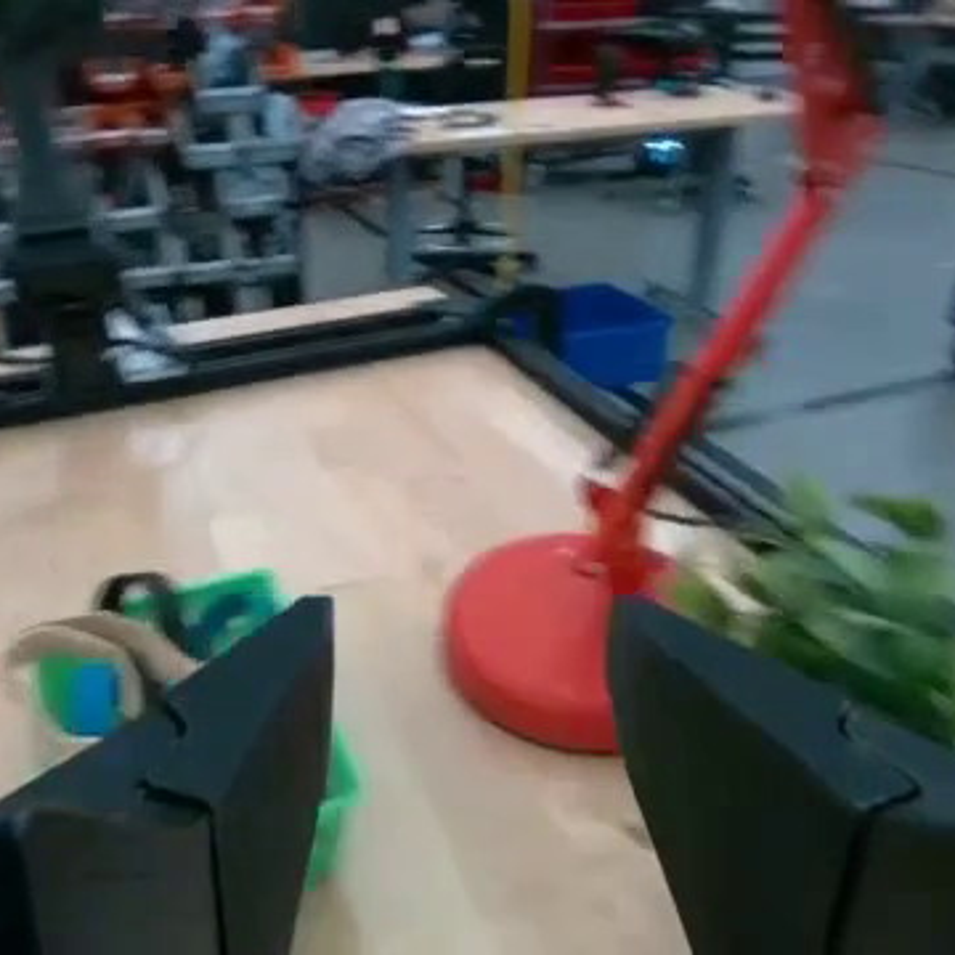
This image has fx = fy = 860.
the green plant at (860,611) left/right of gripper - right
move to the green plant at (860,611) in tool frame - 12.7 cm right, 6.6 cm down, 12.1 cm forward
